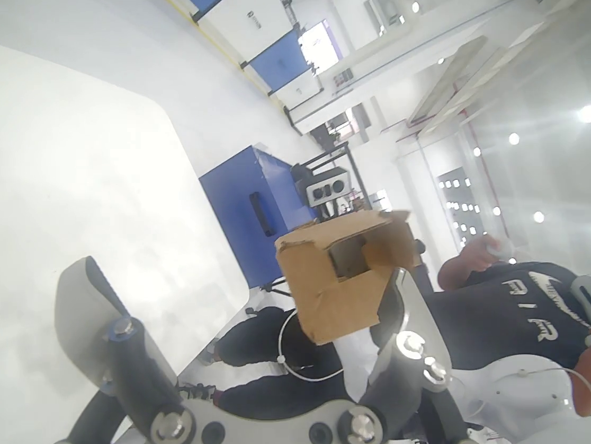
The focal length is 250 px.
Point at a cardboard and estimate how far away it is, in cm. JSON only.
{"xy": [379, 241], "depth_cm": 17.7}
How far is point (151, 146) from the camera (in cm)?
58.8
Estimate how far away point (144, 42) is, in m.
2.013
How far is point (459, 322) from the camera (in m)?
0.639
